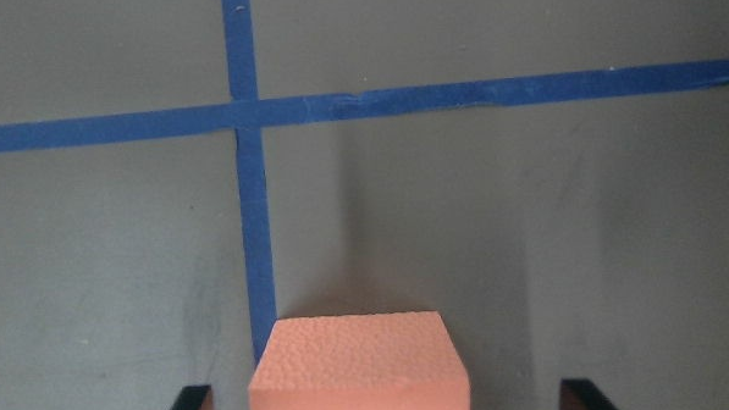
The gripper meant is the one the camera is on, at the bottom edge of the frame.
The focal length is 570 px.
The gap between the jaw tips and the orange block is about 1 cm.
